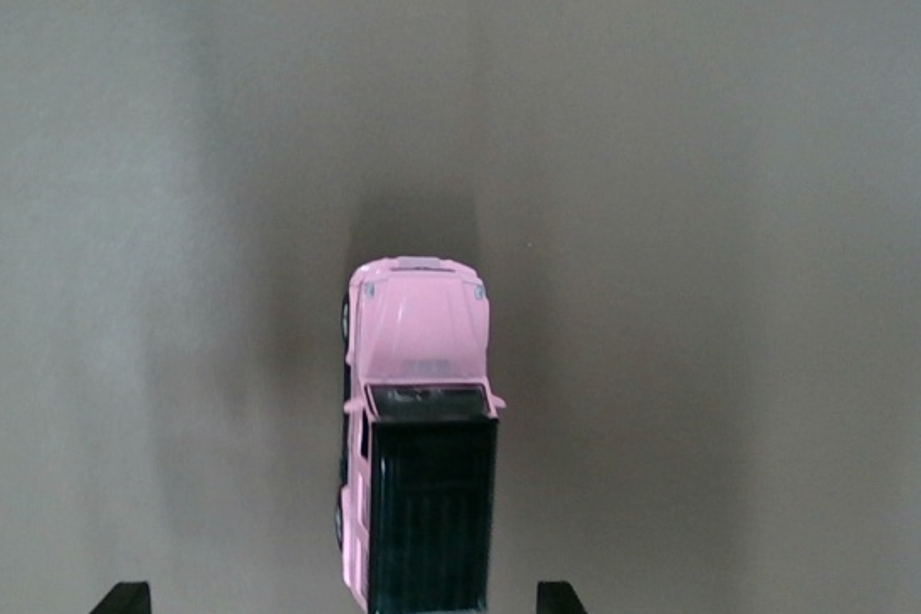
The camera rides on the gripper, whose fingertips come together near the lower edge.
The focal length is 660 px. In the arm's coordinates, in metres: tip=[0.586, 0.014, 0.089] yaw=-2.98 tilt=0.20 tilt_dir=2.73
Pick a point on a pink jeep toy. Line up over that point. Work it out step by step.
Pink jeep toy: pixel (415, 452)
Spot straight below the gripper: (318, 461)
Offset right in the image ≈ 0.029 m
Offset up in the image ≈ 0.020 m
Image right, in the arm's axes = (cos(yaw), sin(yaw)) = (cos(-2.98), sin(-2.98)) = (-0.987, -0.161)
Image up, in the arm's axes = (-sin(yaw), cos(yaw)) = (0.161, -0.987)
Move = offset right × image right + offset up × image up = 0.029 × (-0.987, -0.161) + 0.020 × (0.161, -0.987) = (-0.025, -0.024) m
New position = tip + move = (0.586, 0.014) + (-0.025, -0.024) = (0.561, -0.010) m
Length of the move = √((-0.025)² + (-0.024)²) = 0.035 m
Lined up before moving (within 0.02 m)? 0.035 ≥ 0.02, so no
